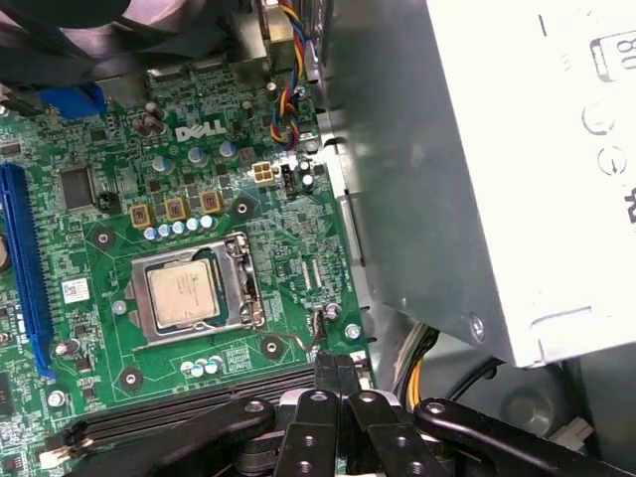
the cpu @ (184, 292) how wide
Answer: It measures about 3.3 centimetres.
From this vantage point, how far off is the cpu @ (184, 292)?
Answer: That's 20.5 centimetres.
